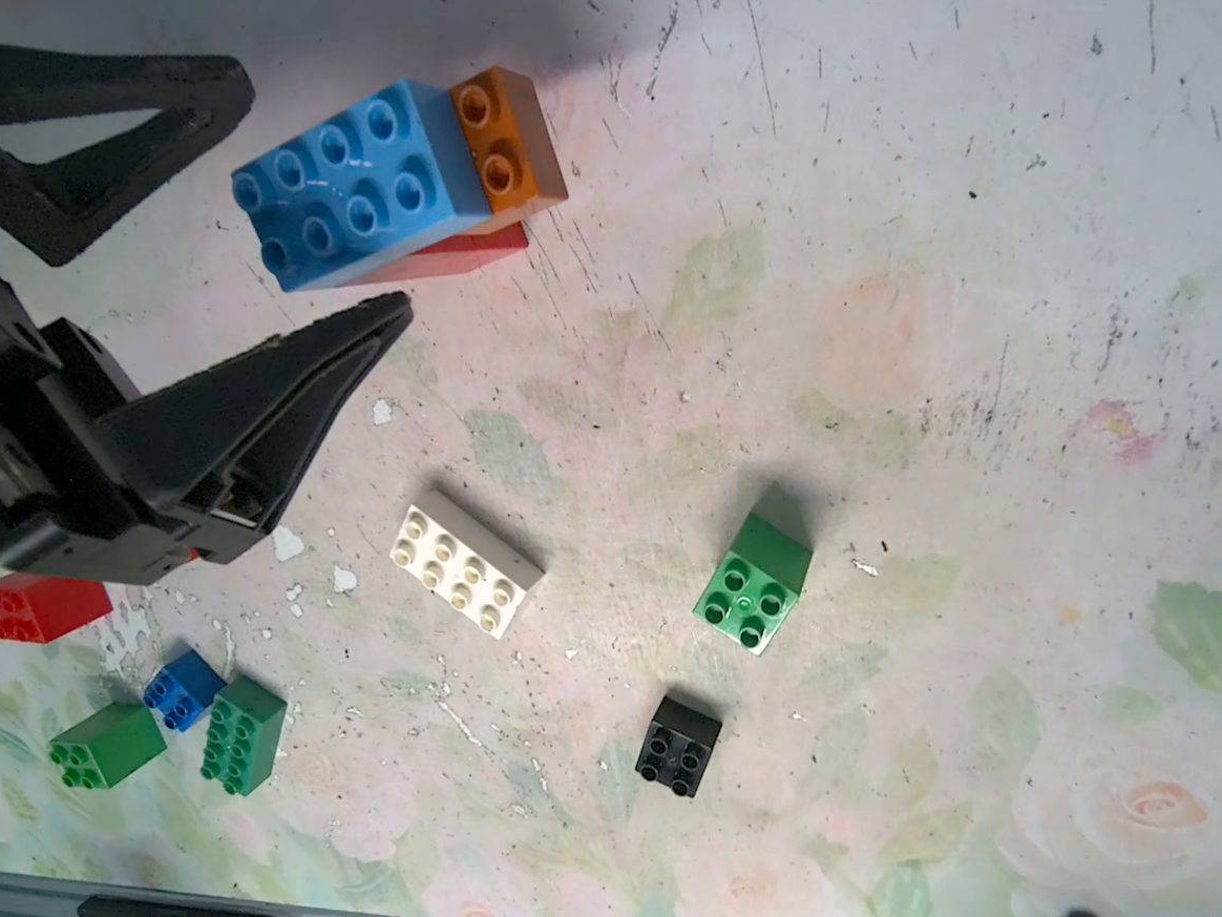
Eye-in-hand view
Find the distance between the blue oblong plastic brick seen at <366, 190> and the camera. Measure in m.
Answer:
0.192
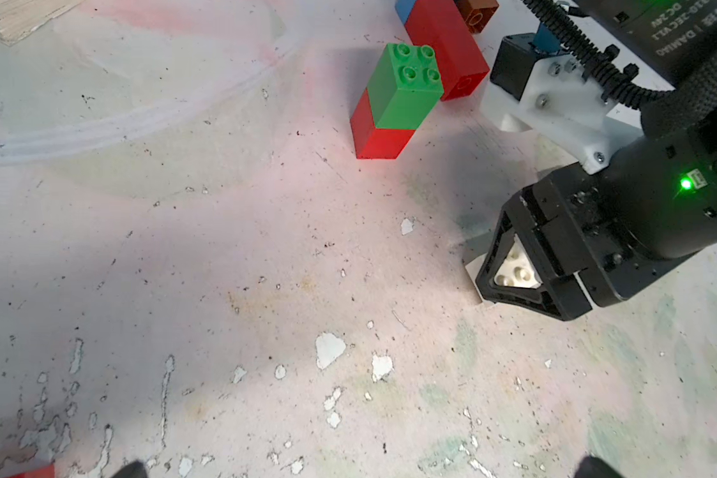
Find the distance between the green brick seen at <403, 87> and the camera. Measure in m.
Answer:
0.255
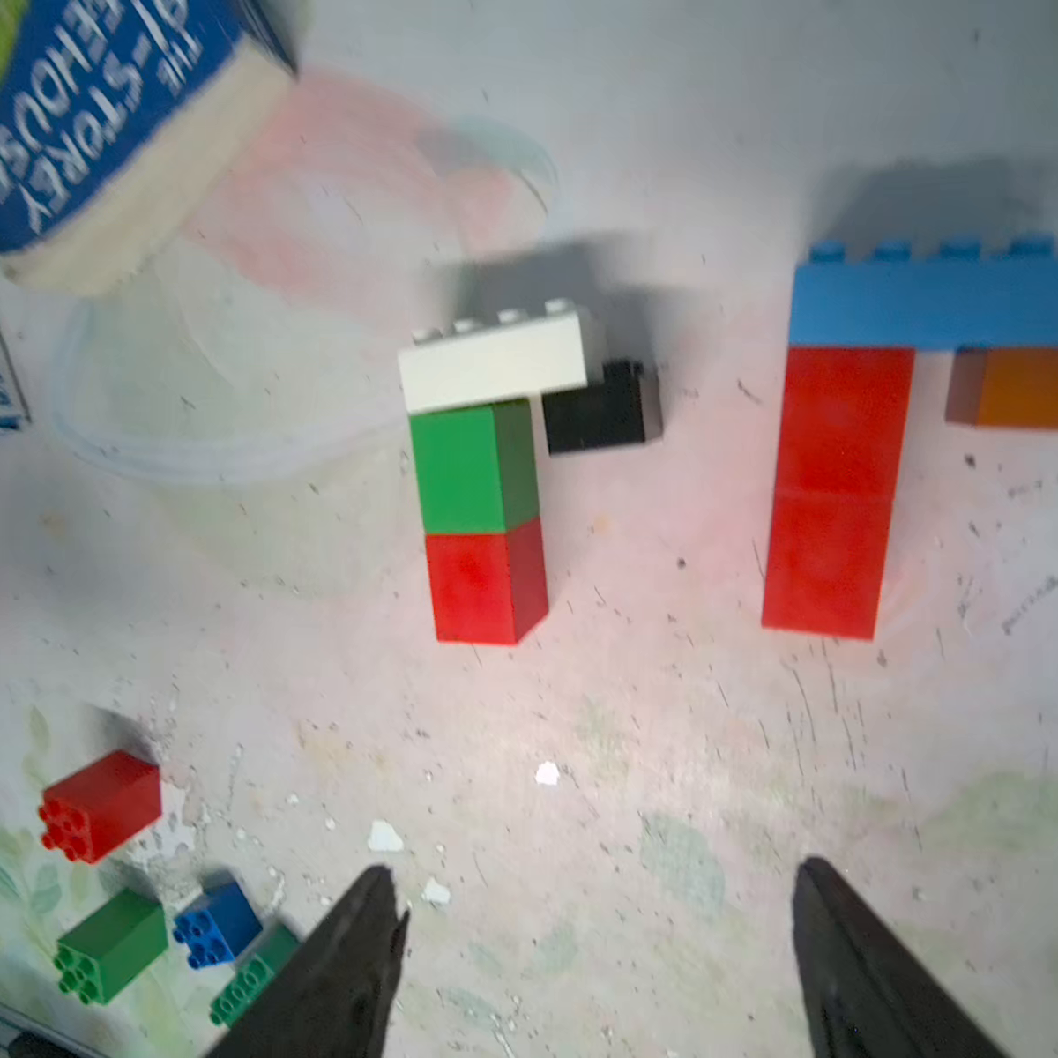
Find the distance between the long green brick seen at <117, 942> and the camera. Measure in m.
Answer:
0.341
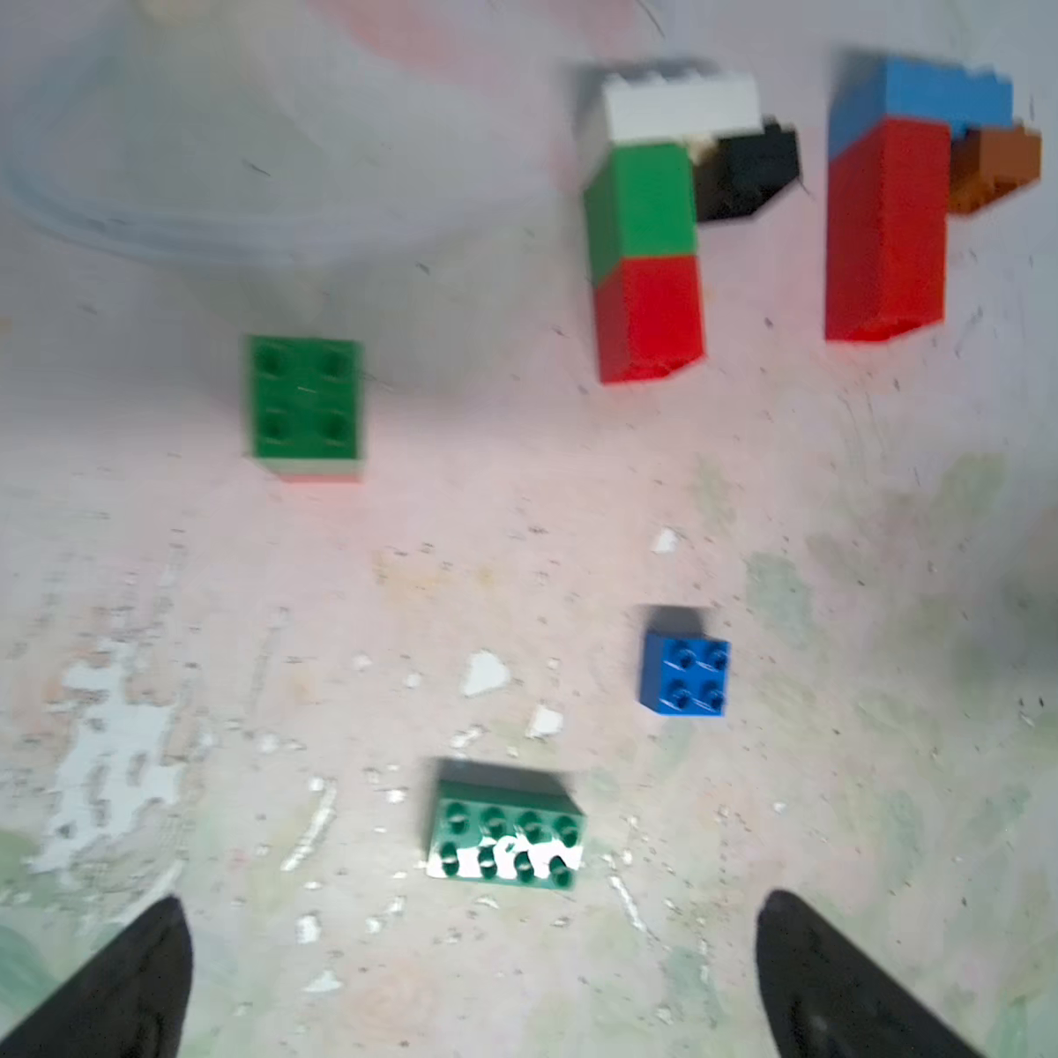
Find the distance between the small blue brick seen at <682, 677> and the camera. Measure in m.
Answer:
0.255
